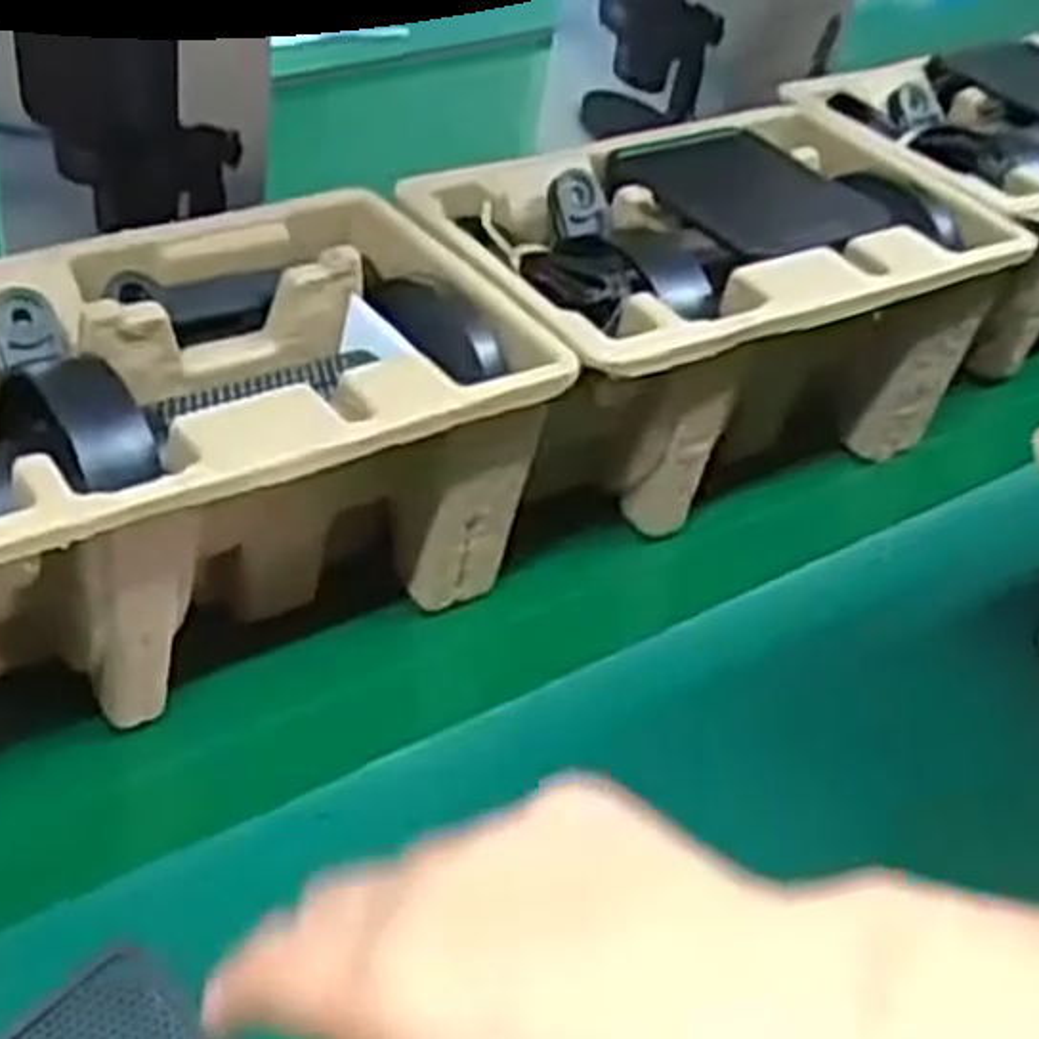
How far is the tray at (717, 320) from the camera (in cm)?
59.9
